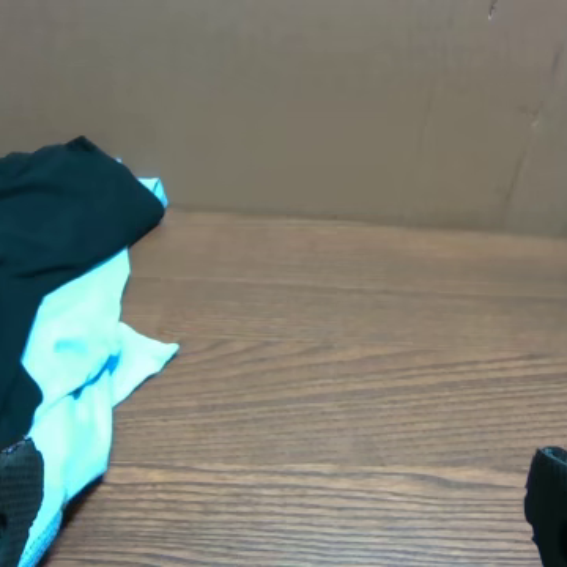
Input: If you faced the camera, which of your ears, right or left, would be nearer to the light-blue tee seen at [82, 370]? Return JSON.
Output: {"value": "right"}
Input: After a pan to centre the light-blue tee seen at [82, 370] that goes twice as far as needed, on which side of centre does the light-blue tee seen at [82, 370] end up, right or left? Return JSON.
Output: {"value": "right"}
